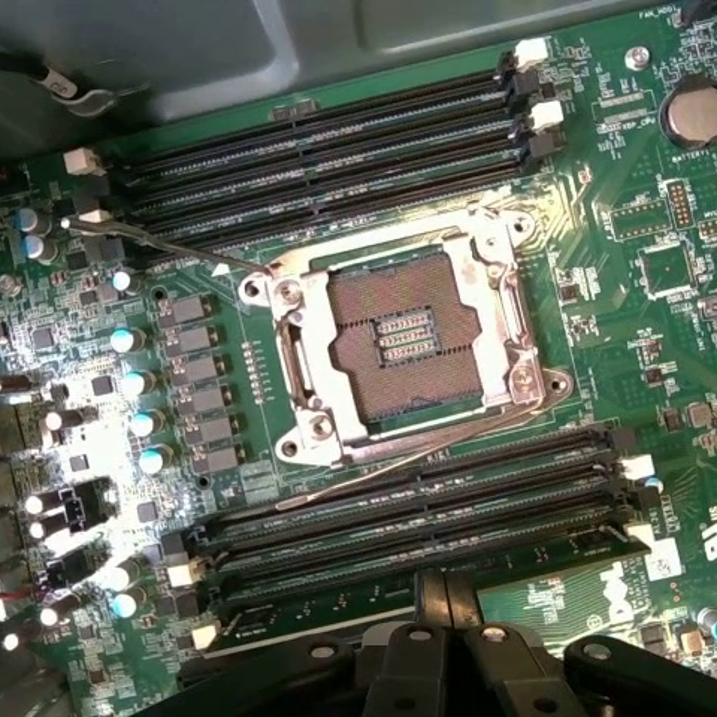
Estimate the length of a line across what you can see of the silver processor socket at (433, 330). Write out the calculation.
Actual size ~ 8.4 cm
Edge pixels: (283, 365), (525, 309)
Apparent size = sqrt((525 - 283)**2 + (365 - 309)**2) = 248 px
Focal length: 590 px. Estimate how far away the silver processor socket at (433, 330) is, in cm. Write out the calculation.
Distance = focal length * actual size / apparent size = 590 * 8.4 / 248 = 20.0 cm
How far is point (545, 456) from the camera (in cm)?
20.1
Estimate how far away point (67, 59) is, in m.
0.166
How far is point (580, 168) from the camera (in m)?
0.202
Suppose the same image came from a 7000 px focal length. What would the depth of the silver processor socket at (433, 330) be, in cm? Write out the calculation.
Distance = focal length * actual size / apparent size = 7000 * 8.4 / 248 = 237.1 cm
